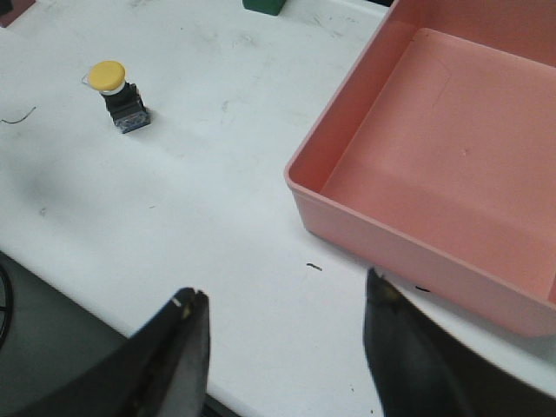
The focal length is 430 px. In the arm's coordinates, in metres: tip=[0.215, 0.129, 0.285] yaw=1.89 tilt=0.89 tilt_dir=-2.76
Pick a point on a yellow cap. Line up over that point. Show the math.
Yellow cap: pixel (107, 76)
Going straight down, the gripper lands at: (313, 403)
Offset right in the picture ≈ -0.185 m
Offset up in the picture ≈ 0.292 m
Picture right, in the arm's axes = (cos(yaw), sin(yaw)) = (cos(1.89), sin(1.89)) = (-0.314, 0.949)
Picture up, in the arm's axes = (-sin(yaw), cos(yaw)) = (-0.949, -0.314)
Move = offset right × picture right + offset up × picture up = -0.185 × (-0.314, 0.949) + 0.292 × (-0.949, -0.314) = (-0.219, -0.267) m
Goal = tip + move = (0.215, 0.129) + (-0.219, -0.267) = (-0.004, -0.138) m
Length of the move = √((-0.219)² + (-0.267)²) = 0.345 m
Lined up to begin with (within 0.02 m)? 0.345 ≥ 0.02, so no
